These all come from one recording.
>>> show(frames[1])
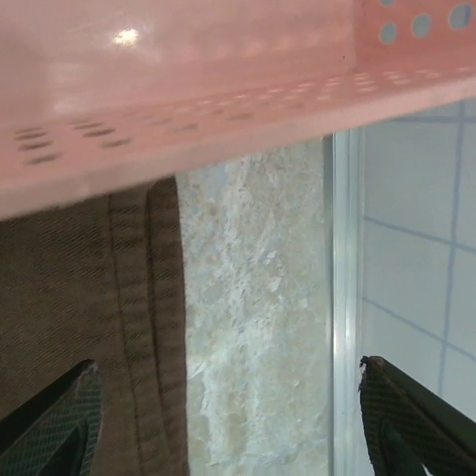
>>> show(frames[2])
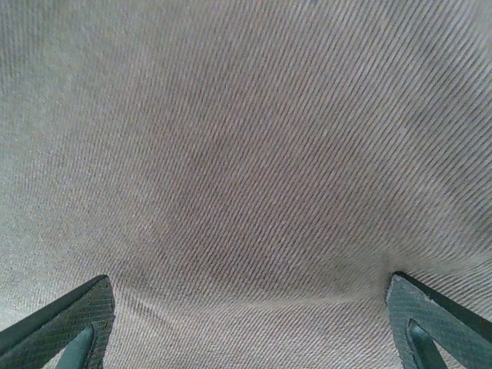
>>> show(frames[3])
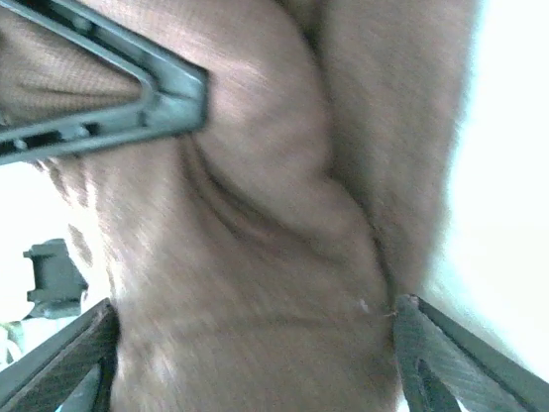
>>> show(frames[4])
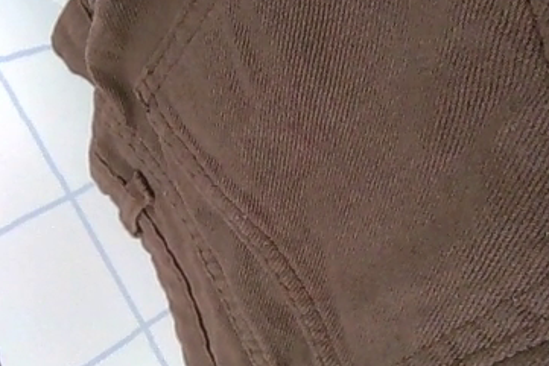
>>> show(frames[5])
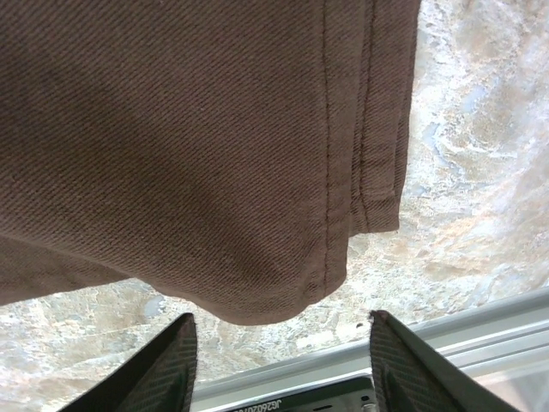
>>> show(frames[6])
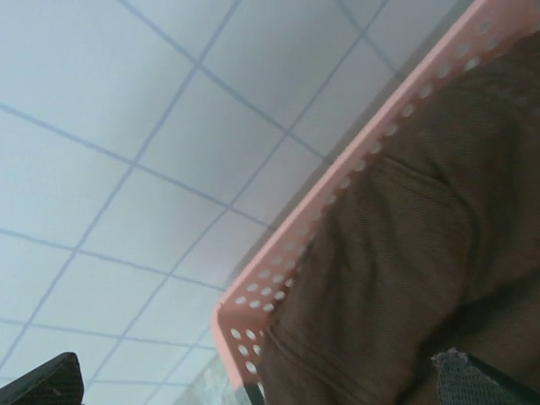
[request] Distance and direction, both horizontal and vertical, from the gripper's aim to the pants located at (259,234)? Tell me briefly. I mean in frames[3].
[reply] 0.0 centimeters left and 1.9 centimeters up, roughly.
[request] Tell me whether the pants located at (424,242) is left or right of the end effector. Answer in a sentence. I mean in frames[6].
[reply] I'd say right.
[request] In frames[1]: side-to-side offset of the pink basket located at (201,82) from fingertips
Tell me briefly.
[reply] About 1.1 centimeters left, I think.
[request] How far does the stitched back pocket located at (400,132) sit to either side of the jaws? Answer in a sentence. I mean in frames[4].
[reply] My estimate is 2.5 centimeters right.
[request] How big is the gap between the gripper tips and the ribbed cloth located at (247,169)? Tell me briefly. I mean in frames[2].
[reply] 3.9 centimeters in a straight line.
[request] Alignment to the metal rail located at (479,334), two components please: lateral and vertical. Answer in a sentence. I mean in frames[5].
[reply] Slide 13.9 centimeters right and 10.9 centimeters down.
